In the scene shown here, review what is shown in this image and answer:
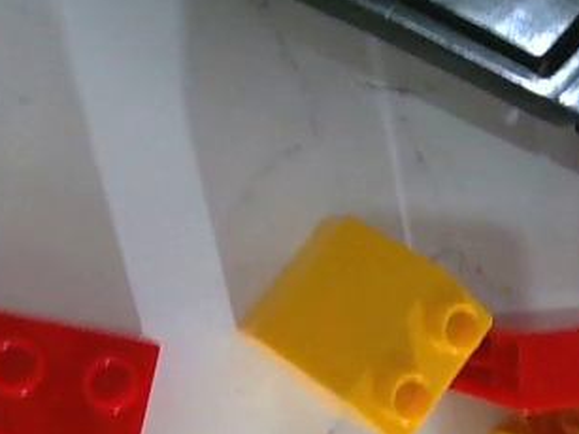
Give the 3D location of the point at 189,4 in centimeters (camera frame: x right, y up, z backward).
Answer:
(-2.1, 4.4, -15.4)

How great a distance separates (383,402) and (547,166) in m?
0.084

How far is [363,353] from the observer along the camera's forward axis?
135 millimetres

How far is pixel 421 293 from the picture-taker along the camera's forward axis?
13.8 cm

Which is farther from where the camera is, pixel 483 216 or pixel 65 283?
pixel 483 216

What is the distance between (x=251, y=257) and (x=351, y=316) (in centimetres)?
2.8

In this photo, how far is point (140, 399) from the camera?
128 millimetres

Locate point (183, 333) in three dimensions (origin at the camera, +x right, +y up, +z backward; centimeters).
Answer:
(-2.2, -2.4, -15.1)

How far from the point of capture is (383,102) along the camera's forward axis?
0.169 meters

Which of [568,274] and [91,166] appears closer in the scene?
[91,166]

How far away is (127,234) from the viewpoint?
148 millimetres

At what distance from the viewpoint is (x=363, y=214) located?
0.545ft

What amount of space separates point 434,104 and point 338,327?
63 mm

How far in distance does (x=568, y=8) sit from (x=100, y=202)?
9.6 centimetres

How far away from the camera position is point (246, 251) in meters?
0.156

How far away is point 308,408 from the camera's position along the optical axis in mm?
160

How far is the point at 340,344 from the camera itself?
0.137m

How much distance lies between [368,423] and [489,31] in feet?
0.249

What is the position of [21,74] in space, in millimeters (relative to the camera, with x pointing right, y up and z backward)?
(-52, 27, -142)

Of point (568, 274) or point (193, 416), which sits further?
point (568, 274)
